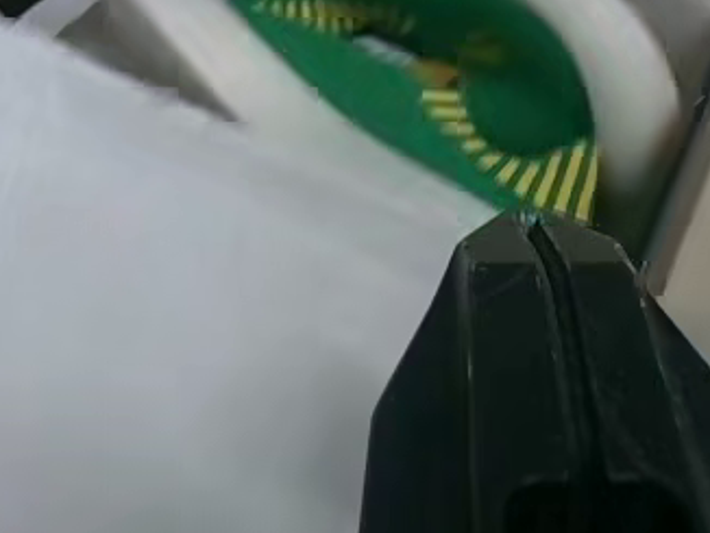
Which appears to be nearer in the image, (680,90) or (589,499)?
(589,499)

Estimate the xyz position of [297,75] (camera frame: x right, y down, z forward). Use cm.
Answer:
(-1.4, -4.6, 20.4)

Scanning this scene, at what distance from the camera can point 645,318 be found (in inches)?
2.70

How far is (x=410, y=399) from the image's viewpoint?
0.071 meters

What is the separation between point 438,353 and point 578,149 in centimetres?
16.0

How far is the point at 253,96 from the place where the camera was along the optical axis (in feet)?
0.650

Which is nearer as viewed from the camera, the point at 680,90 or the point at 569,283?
the point at 569,283

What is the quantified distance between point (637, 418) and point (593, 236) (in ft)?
0.071

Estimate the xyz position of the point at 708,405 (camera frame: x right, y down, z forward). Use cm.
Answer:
(2.7, 1.1, 6.3)

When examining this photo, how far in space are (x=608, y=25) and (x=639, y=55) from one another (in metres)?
0.011

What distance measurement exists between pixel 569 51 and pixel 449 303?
0.530 feet

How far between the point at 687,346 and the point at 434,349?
0.021m

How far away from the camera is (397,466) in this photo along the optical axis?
0.067 metres

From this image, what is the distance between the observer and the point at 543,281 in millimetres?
73

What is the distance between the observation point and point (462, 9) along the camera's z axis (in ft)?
0.781

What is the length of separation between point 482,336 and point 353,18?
21.5cm

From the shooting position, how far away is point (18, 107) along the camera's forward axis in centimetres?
19.6

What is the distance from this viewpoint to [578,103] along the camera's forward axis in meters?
0.219

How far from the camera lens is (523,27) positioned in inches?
8.85

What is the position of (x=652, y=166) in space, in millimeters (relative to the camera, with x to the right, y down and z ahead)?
(77, -26, 214)
